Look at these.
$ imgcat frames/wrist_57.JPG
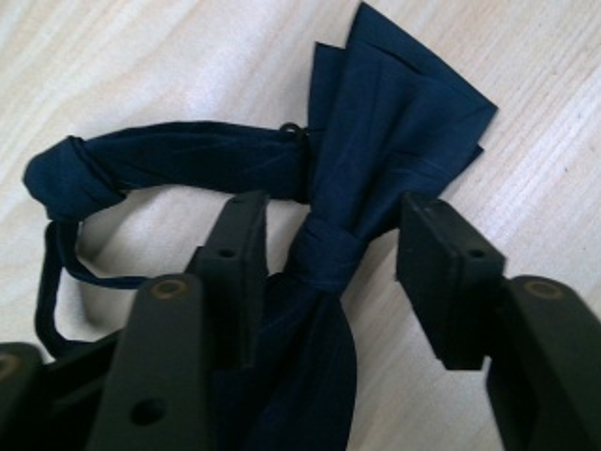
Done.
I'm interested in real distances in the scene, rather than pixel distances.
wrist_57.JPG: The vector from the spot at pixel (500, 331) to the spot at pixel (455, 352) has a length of 1.0 cm.
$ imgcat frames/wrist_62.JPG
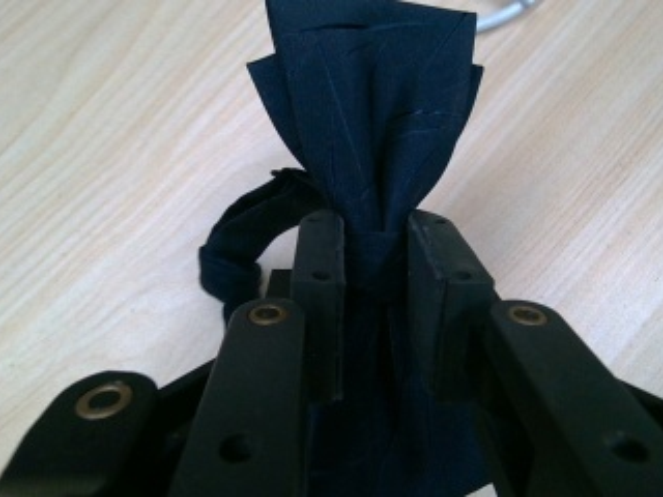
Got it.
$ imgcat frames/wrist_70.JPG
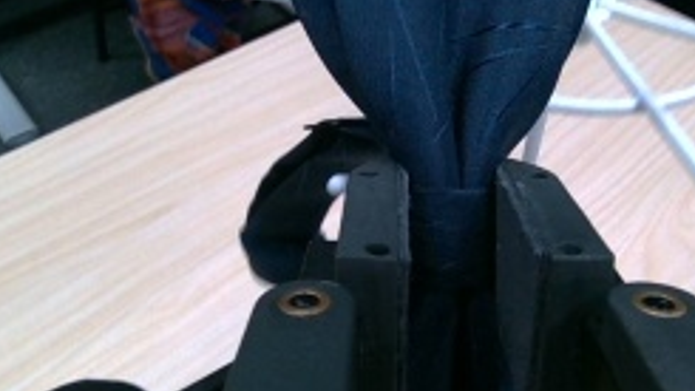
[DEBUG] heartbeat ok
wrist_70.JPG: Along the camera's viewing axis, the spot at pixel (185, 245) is 37.5 cm out.
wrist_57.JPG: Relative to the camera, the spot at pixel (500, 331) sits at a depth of 6.9 cm.
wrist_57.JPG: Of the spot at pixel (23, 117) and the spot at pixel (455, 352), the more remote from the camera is the spot at pixel (23, 117).
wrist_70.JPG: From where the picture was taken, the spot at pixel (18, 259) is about 37.2 cm away.
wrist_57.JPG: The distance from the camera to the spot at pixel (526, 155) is 11.8 cm.
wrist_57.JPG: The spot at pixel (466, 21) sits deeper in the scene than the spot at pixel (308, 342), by 2.6 cm.
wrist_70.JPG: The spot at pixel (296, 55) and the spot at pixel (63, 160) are 18.6 cm apart.
